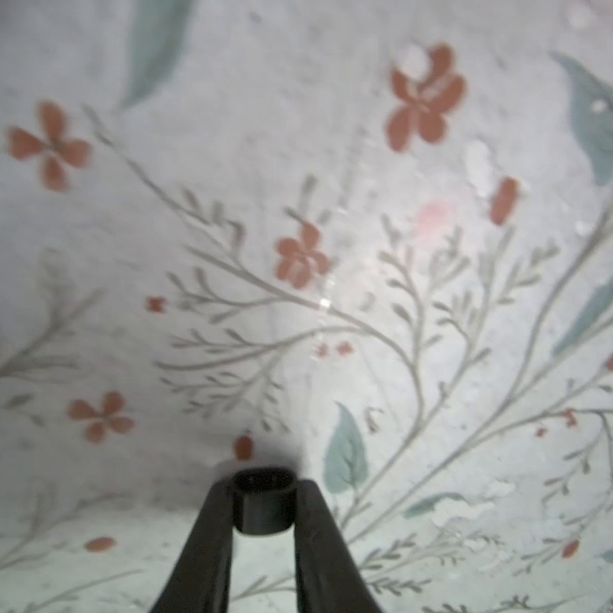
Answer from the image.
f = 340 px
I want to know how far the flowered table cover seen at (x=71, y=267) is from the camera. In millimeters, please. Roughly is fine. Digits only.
70
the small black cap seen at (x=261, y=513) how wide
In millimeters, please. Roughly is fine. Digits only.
16
